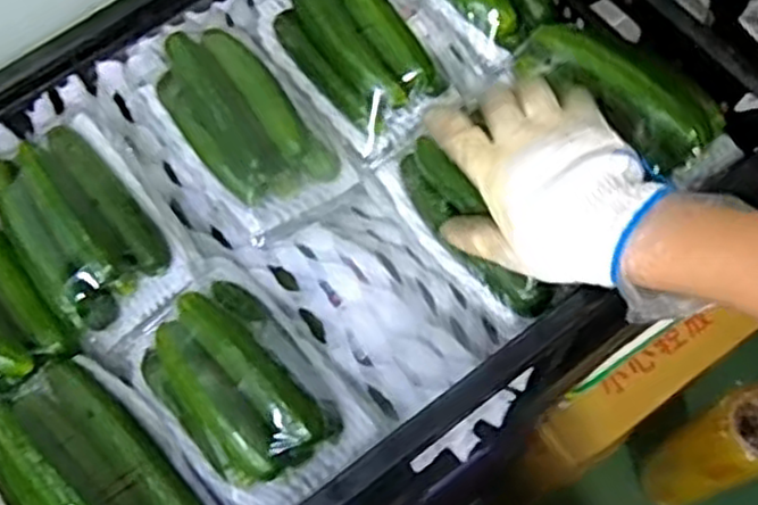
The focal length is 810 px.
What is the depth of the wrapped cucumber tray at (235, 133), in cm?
60.9
